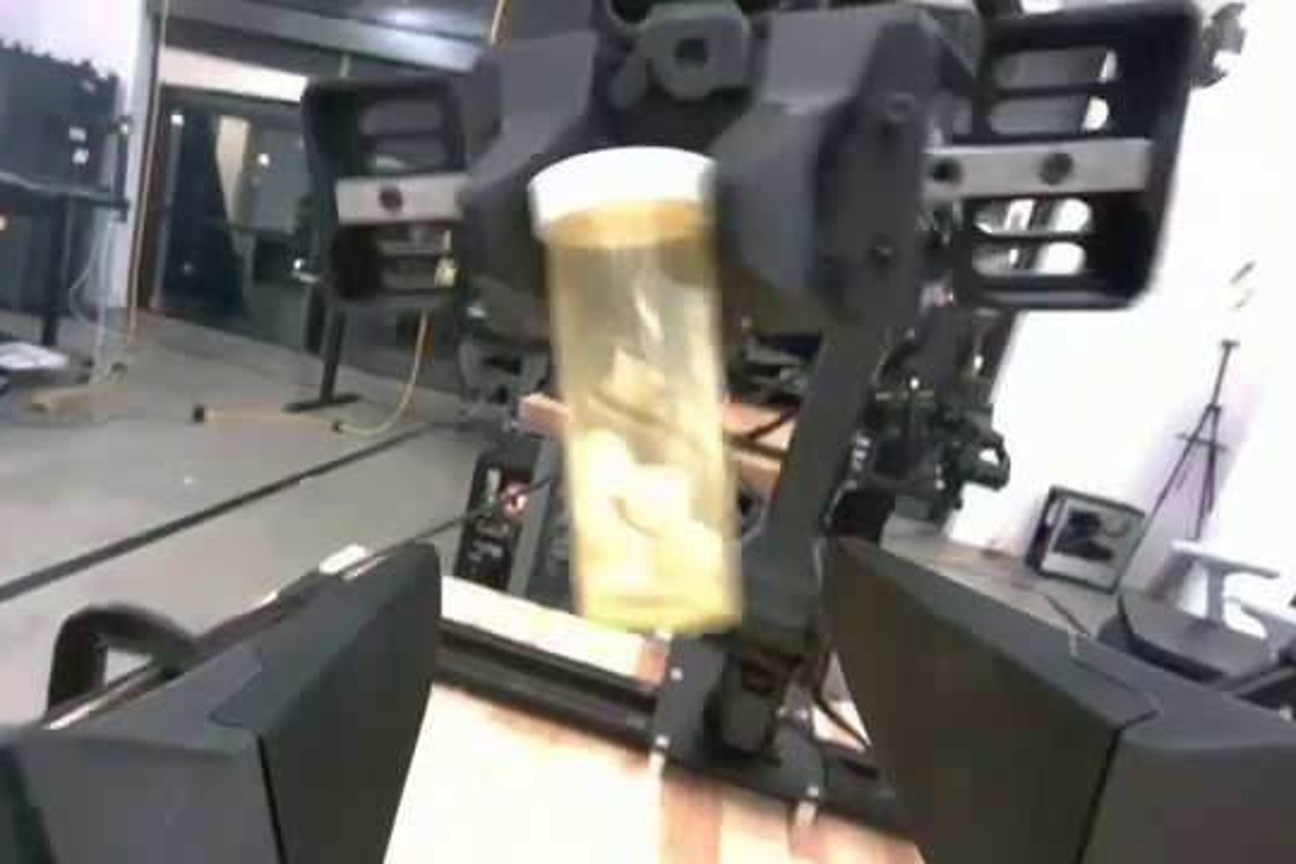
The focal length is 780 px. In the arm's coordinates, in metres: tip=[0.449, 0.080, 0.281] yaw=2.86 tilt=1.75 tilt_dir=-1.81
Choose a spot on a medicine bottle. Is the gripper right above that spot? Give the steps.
Medicine bottle: pixel (639, 387)
Where the gripper would land: (629, 575)
Gap right in the image: about -0.006 m
Gap up in the image: about -0.002 m
Image right, in the arm's axes = (cos(yaw), sin(yaw)) = (cos(2.86), sin(2.86)) = (-0.961, 0.278)
Image up, in the arm's axes = (-sin(yaw), cos(yaw)) = (-0.278, -0.961)
Move = gap right * image right + gap up * image up = -0.006 * (-0.961, 0.278) + (-0.002) * (-0.278, -0.961) = (0.006, 0.000) m
New position = tip + move = (0.449, 0.080) + (0.006, 0.000) = (0.455, 0.080) m
Distance to move = sqrt(0.006^2 + 0.000^2) = 0.006 m
Lined up (within 0.02 m)? 0.006 < 0.02, so yes
